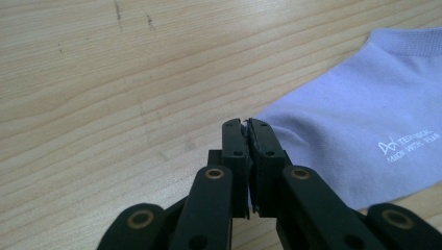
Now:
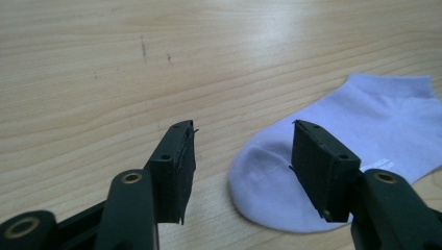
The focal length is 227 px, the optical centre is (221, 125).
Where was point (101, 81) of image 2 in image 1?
[68, 55]
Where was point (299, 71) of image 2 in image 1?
[311, 29]
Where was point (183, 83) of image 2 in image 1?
[169, 53]
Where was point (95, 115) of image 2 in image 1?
[63, 99]
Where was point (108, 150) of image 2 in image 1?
[83, 142]
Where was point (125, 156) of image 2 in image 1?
[103, 149]
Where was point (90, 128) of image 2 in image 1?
[58, 116]
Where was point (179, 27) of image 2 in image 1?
out of view
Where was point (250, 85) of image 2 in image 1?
[251, 51]
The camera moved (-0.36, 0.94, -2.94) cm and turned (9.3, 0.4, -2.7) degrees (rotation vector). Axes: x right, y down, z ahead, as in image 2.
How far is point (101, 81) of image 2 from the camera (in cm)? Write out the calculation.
Same point in image 1: (68, 55)
Lens distortion: small
Corrected for the turn = (68, 55) rotated by (-9.3, -0.4, 2.7) degrees = (74, 87)
Parallax in x = 74 - 101 = -27 px
Pixels from centre = 74 - 221 = -147 px
Depth = (focal length * move right - pixels from centre * move ahead) / parallax = (227 * (-0.36) - (-147) * (-2.94)) / (-27) = (-81.72 - 432.18) / (-27) = -513.9 / (-27) = 19.0 cm
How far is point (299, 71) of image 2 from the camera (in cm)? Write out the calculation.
Same point in image 1: (311, 29)
Lens distortion: small
Corrected for the turn = (311, 29) rotated by (-9.3, -0.4, 2.7) degrees = (308, 74)
Parallax in x = 308 - 299 = 9 px, too small to triangulate
Depth by eye ~ 20.2 cm
